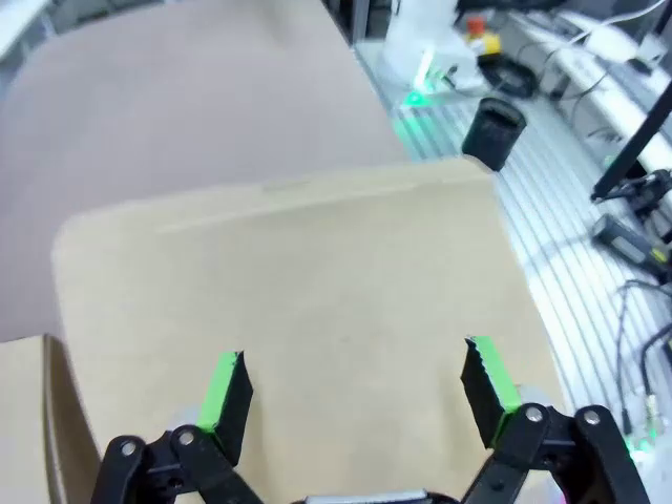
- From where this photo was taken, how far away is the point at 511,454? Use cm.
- Depth: 7.5 centimeters.
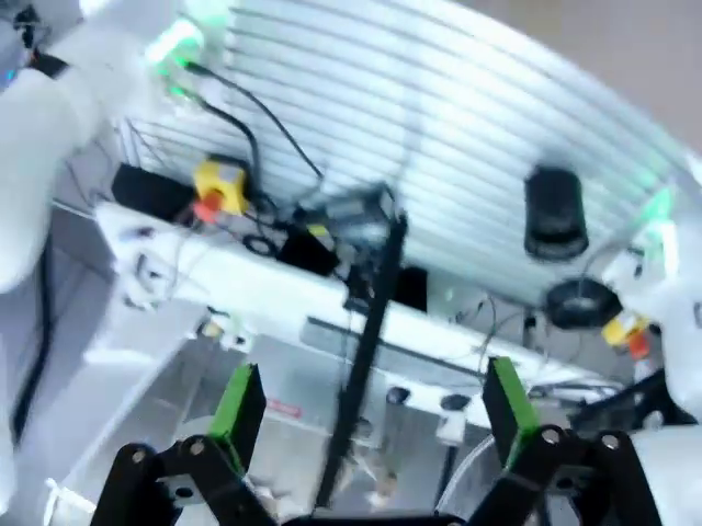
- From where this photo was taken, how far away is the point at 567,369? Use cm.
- Depth: 66.7 centimeters.
